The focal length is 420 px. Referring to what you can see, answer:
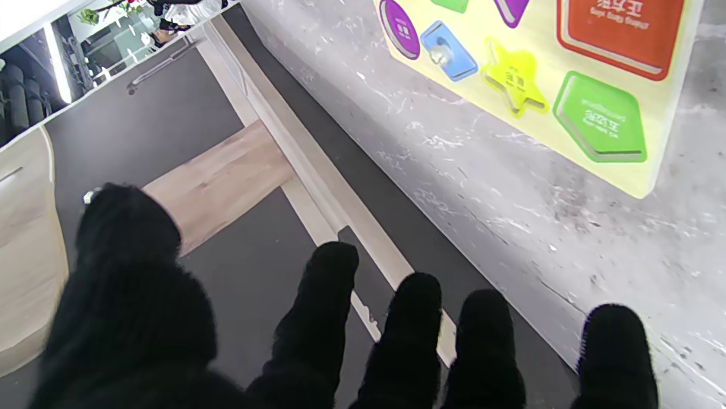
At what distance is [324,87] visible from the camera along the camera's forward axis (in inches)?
26.14

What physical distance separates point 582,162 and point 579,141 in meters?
0.01

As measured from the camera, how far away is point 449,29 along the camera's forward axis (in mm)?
259

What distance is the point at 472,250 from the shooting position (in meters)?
0.52

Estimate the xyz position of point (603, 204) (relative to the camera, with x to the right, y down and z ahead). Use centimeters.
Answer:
(13.5, 0.1, 24.2)

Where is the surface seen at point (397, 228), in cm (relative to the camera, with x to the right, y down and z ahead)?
(5.0, 3.5, 61.8)

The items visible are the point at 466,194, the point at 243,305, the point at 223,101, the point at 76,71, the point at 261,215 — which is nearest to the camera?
the point at 466,194

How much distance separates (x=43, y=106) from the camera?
10.411 feet

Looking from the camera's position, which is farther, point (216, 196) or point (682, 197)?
point (216, 196)

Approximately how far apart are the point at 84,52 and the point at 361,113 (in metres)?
4.07

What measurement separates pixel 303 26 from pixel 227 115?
0.38 meters

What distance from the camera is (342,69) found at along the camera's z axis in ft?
1.71

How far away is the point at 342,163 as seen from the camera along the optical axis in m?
0.71

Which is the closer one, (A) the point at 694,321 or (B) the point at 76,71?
(A) the point at 694,321

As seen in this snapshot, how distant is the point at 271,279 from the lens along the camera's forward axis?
0.63 m

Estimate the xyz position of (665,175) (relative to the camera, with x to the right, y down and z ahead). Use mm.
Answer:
(133, -12, 191)

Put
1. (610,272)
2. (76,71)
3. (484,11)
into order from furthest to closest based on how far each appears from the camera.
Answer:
(76,71) → (610,272) → (484,11)

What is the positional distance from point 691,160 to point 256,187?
2.140 feet

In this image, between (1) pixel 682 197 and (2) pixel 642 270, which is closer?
(1) pixel 682 197

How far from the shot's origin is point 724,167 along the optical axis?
164mm

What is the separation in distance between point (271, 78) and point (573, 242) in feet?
2.41

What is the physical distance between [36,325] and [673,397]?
0.81 meters

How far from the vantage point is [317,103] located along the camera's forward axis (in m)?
0.80
